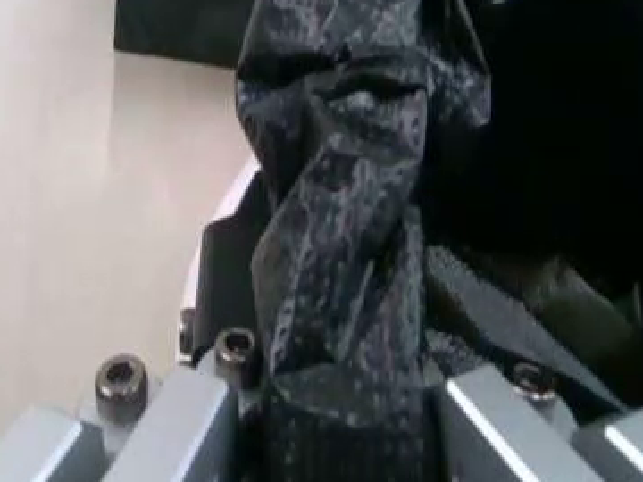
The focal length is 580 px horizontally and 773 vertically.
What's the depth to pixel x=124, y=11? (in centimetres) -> 34.2
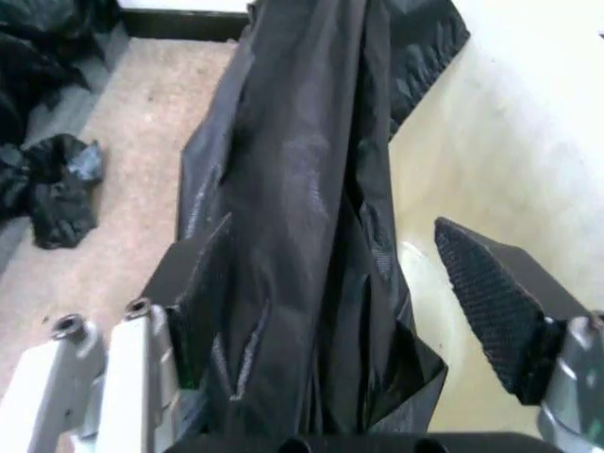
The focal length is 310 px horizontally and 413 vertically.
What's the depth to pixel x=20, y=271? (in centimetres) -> 54.3
